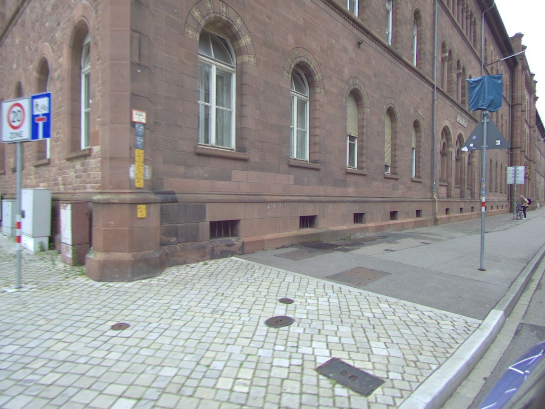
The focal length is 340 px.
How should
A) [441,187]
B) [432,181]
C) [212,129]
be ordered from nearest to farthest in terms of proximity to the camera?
[212,129]
[432,181]
[441,187]

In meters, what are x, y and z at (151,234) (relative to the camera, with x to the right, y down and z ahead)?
(-1.99, 0.48, 5.41)

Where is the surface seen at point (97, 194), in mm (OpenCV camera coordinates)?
(-2834, -148, 5297)

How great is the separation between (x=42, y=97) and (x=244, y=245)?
15.1 ft

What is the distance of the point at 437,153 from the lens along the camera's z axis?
1917 centimetres

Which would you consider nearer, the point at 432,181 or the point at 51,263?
the point at 51,263

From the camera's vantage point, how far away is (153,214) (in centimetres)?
554

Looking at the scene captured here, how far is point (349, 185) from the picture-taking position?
11.7 metres

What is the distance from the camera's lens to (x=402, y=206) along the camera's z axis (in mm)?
15108

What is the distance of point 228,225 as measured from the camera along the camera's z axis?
7722mm

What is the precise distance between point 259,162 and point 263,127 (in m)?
0.85

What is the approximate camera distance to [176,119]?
6.35 metres

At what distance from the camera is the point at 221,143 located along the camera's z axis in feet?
27.3

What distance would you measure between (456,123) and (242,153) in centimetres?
1930

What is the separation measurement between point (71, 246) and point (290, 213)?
516 centimetres

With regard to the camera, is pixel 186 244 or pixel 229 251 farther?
pixel 229 251

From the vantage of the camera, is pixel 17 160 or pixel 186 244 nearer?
pixel 186 244

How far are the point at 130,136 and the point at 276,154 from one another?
4165mm

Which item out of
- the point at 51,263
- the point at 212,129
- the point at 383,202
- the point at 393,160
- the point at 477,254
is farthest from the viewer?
the point at 393,160

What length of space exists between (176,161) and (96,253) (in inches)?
85.2

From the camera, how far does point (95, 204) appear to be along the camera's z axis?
5296mm

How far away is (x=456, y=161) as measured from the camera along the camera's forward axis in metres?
23.5

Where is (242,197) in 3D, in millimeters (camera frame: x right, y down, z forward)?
(-678, -145, 7560)
